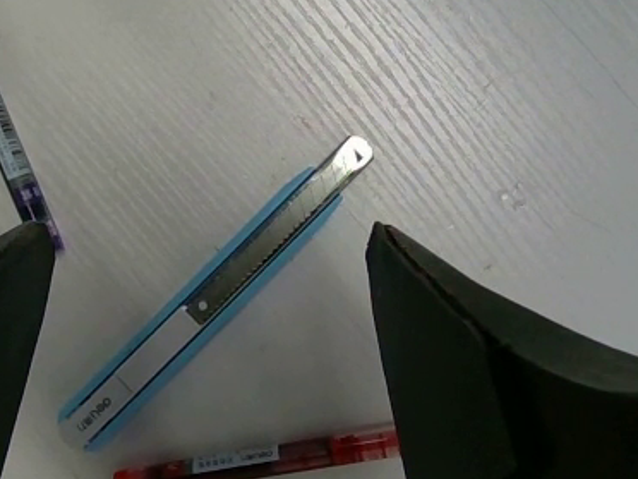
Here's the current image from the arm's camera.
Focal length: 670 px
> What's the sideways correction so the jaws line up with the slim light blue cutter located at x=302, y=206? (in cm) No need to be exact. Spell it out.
right by three centimetres
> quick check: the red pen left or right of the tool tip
right
